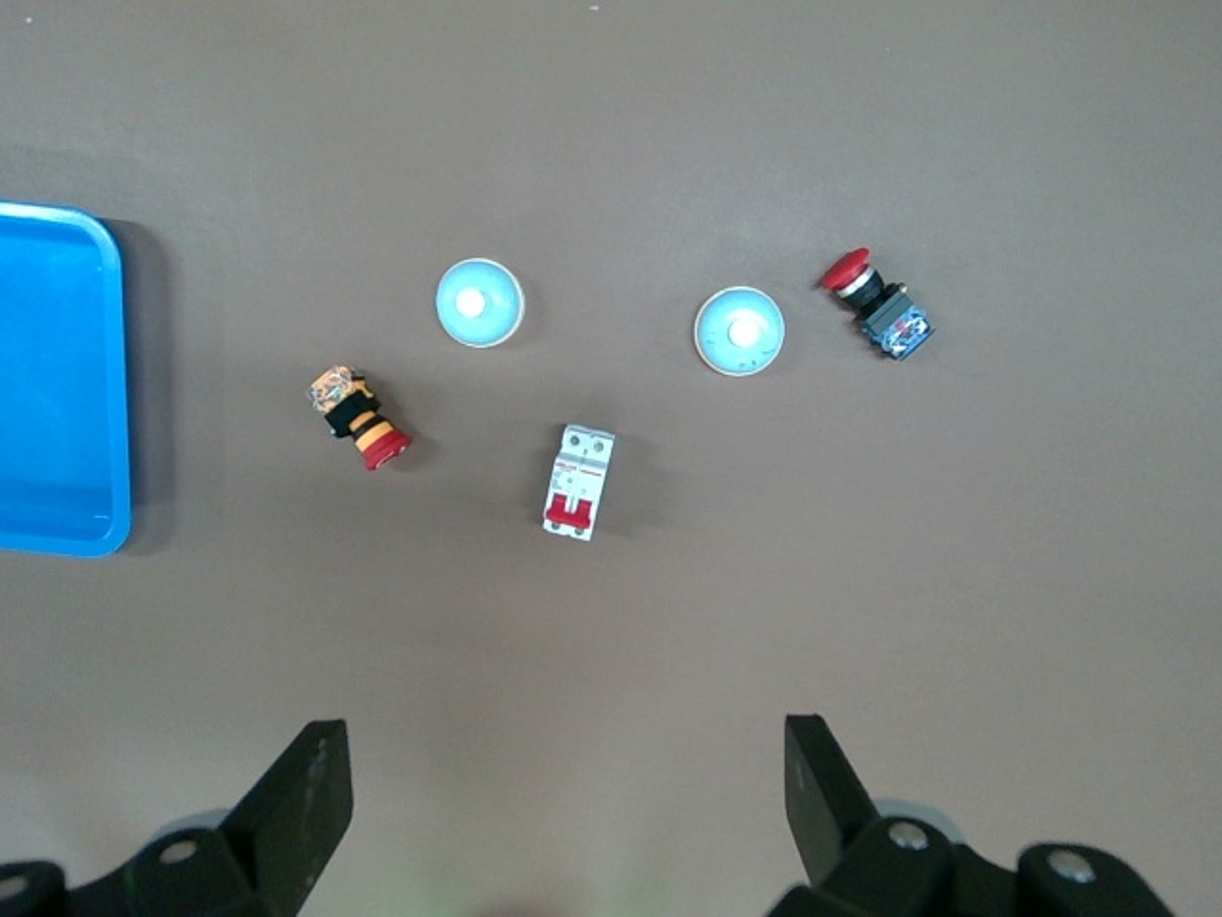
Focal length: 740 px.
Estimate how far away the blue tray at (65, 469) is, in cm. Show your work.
Real size ~ 26.1 cm
Opposite edges: (65, 209), (65, 554)
Apparent size = 554 - 209 = 345 px
Depth = focal length * real size / apparent size = 740 * 26.1 / 345 = 56.0 cm
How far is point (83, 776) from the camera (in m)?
0.65
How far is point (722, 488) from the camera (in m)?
0.56
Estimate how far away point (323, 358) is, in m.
0.56
